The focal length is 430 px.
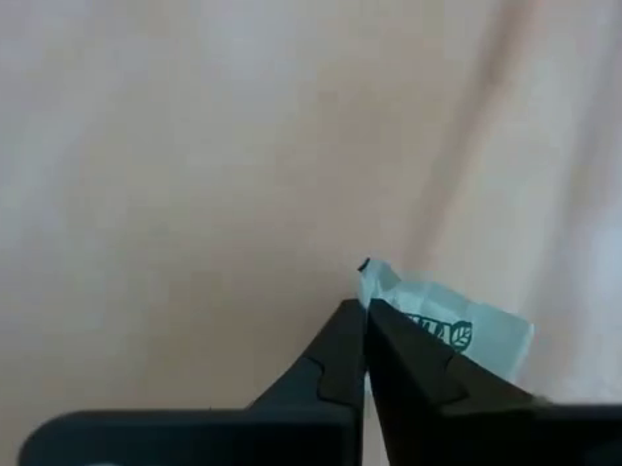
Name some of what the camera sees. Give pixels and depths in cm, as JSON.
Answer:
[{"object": "held packet", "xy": [456, 332], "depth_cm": 12.8}]

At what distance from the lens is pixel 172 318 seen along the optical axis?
108 mm

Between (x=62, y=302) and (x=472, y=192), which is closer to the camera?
(x=62, y=302)

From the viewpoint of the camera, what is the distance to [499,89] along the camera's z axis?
0.15 m

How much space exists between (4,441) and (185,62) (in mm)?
101

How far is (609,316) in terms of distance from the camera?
6.02 inches

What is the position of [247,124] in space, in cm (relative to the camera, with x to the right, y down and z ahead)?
(-1.8, -3.0, 12.1)

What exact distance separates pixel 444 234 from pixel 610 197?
0.259 ft

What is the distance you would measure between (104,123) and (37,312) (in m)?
0.05

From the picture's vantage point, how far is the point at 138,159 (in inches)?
4.35

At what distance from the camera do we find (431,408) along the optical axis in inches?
2.30

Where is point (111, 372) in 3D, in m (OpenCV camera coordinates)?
(-0.047, 0.033, 0.102)

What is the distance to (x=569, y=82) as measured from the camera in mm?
163

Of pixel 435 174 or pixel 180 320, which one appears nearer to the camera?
pixel 180 320

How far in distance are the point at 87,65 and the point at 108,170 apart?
0.03 meters

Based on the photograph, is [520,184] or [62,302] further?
[520,184]

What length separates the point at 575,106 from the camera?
6.39 inches

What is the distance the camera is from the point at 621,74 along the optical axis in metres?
0.17
